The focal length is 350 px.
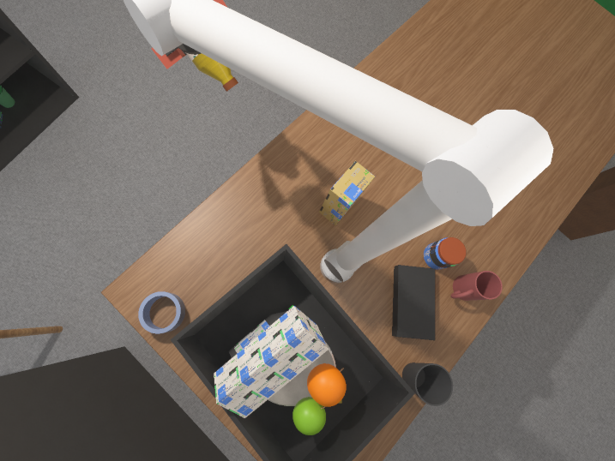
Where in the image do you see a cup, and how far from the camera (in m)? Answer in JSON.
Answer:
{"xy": [429, 382], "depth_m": 0.859}

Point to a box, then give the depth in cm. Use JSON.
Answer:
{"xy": [268, 362], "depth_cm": 62.4}

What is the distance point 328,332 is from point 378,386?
0.560 ft

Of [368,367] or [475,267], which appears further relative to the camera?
[475,267]

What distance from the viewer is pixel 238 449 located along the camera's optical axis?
1437 mm

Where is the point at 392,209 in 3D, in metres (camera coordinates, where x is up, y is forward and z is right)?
(0.026, 0.435, 0.106)

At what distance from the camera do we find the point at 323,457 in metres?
0.75

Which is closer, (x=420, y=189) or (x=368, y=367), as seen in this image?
(x=420, y=189)

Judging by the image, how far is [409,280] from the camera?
0.90 metres

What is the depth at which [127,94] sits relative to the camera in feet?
5.70

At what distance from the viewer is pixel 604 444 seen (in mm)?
1594

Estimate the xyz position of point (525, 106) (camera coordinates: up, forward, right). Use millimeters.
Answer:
(389, 1101, 686)

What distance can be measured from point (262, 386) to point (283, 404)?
0.15 m

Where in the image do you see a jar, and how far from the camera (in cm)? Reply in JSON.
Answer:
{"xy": [444, 253], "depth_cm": 86.2}

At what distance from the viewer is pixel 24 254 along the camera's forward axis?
1517 mm

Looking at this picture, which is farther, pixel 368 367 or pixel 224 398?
pixel 368 367

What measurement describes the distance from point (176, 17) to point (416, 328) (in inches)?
31.78

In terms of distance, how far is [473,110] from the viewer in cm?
107.9

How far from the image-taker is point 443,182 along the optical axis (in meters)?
0.28

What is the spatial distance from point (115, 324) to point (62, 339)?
0.22 metres
